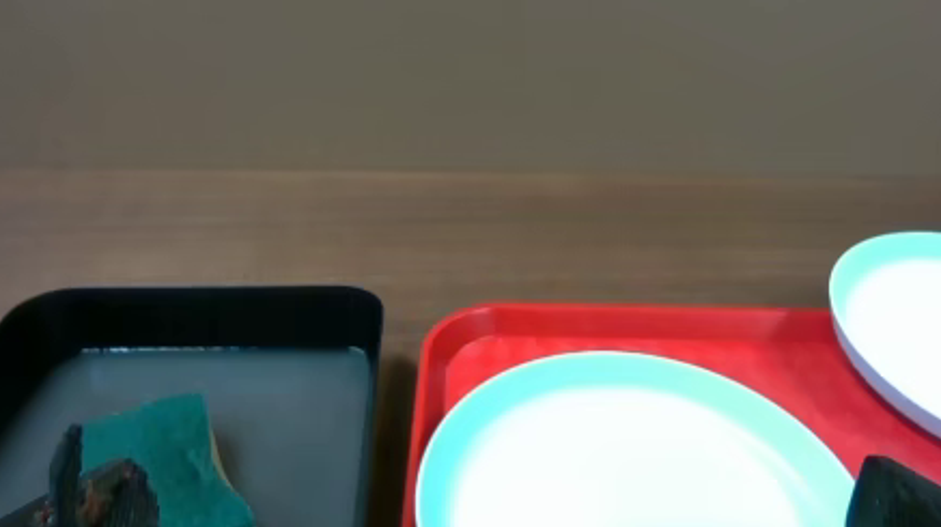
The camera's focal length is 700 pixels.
Of the red tray @ x=771, y=347 and the plate @ x=634, y=497, the object with the smaller distance to the gripper's fingertips is the plate.
If the plate @ x=634, y=497 were picked up and set down at the sponge @ x=160, y=433, it would have traveled across the image to the left.
In image terms, the vertical direction the sponge @ x=160, y=433 must move to reach the red tray @ x=771, y=347 is up.
